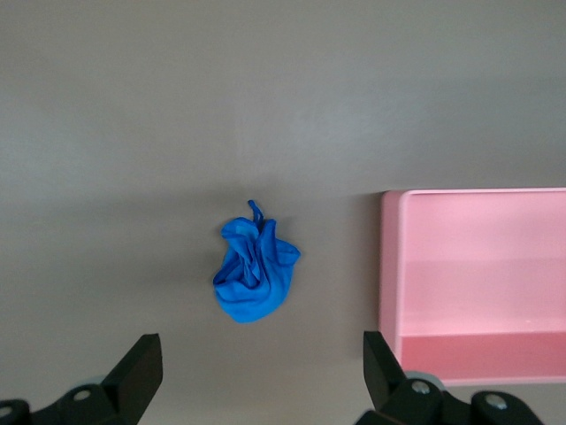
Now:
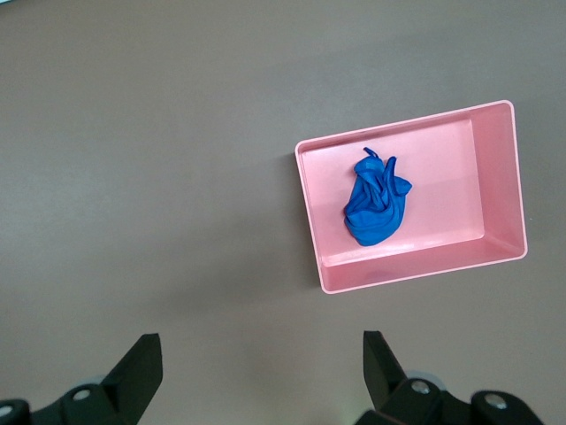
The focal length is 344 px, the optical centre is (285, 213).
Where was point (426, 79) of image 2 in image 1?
[549, 135]
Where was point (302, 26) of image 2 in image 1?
[417, 39]
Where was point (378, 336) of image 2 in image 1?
on the gripper
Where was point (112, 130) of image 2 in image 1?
[146, 120]
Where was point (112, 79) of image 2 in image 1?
[159, 53]
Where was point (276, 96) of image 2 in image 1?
[367, 120]
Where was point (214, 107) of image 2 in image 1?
[286, 117]
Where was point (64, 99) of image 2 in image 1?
[87, 66]
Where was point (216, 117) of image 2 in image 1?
[286, 130]
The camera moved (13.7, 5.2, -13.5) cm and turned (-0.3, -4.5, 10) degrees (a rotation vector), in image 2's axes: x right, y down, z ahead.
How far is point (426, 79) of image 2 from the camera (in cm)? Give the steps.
Match in image 1: (549, 135)
Lens distortion: small
Corrected for the turn = (549, 135) rotated by (0.3, 4.5, -10) degrees = (576, 78)
Shift in x = 576 - 426 = 150 px
Pixels from centre = 576 - 285 = 291 px
Depth = (focal length × move right - pixels from centre × move ahead) / shift = (344 × 13.7 - 291 × (-13.5)) / 150 = (4712.8 - (-3928.5)) / 150 = 8641.3 / 150 = 57.6 cm
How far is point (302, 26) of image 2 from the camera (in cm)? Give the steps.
Match in image 1: (417, 39)
Lens distortion: small
Corrected for the turn = (417, 39) rotated by (0.3, 4.5, -10) degrees = (415, 8)
Shift in x = 415 - 302 = 113 px
Pixels from centre = 415 - 285 = 130 px
Depth = (focal length × move right - pixels from centre × move ahead) / shift = (344 × 13.7 - 130 × (-13.5)) / 113 = (4712.8 - (-1755)) / 113 = 6467.8 / 113 = 57.2 cm
